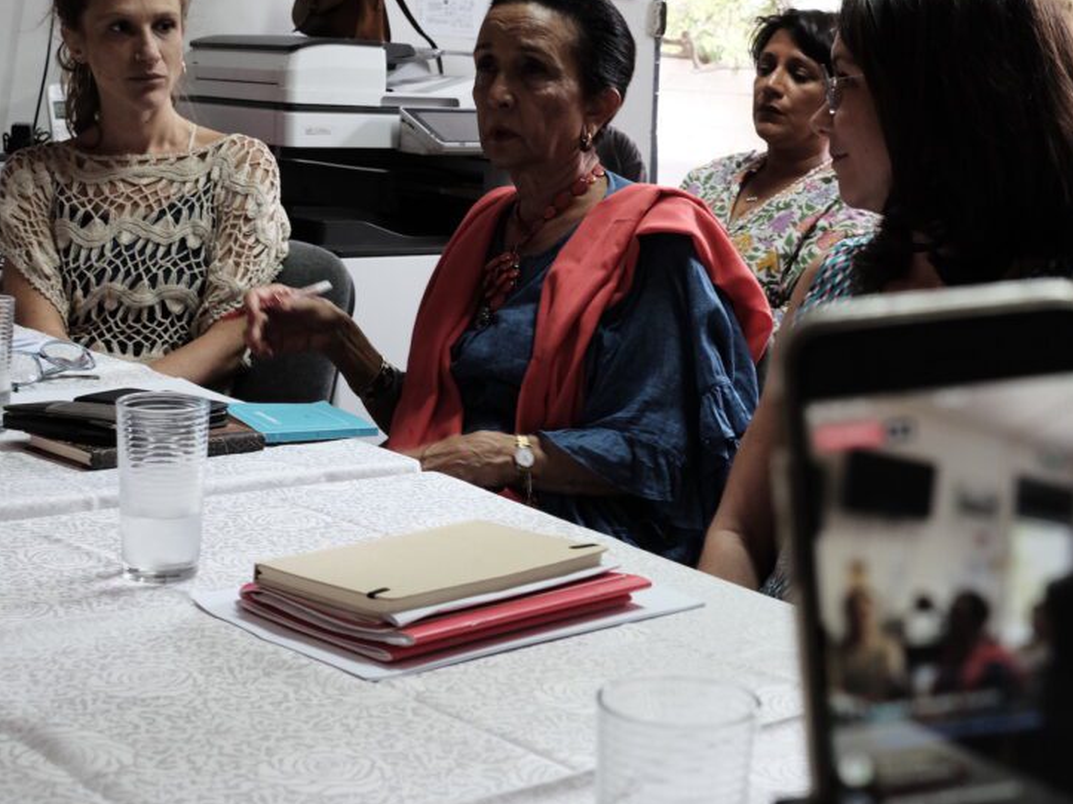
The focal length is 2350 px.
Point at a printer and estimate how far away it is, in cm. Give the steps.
Pixel: (349, 134)
Edge pixels: (189, 51), (474, 201)
Size in pixels = √((474 − 189)² + (201 − 51)²) = 322 px
Actual size ≈ 43.5 cm
Depth = focal length × actual size ÷ size in pixels = 2350 × 43.5 ÷ 322 = 317.5 cm
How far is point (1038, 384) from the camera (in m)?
0.817
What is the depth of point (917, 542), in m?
0.819
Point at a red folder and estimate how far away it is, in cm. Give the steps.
Pixel: (445, 622)
Edge pixels: (245, 610), (649, 586)
Size in pixels = √((649 − 245)² + (610 − 586)²) = 405 px
Actual size ≈ 23.5 cm
Depth = focal length × actual size ÷ size in pixels = 2350 × 23.5 ÷ 405 = 136.4 cm
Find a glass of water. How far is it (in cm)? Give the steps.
Pixel: (161, 484)
Edge pixels: (158, 583), (163, 392)
Size in pixels = √((163 − 158)² + (583 − 392)²) = 191 px
Actual size ≈ 11.8 cm
Depth = focal length × actual size ÷ size in pixels = 2350 × 11.8 ÷ 191 = 145.2 cm
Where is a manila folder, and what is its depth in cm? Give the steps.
Pixel: (426, 567)
Edge pixels: (258, 582), (604, 548)
Size in pixels = √((604 − 258)² + (582 − 548)²) = 348 px
Actual size ≈ 20.6 cm
Depth = focal length × actual size ÷ size in pixels = 2350 × 20.6 ÷ 348 = 139.1 cm
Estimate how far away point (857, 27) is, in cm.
177.0
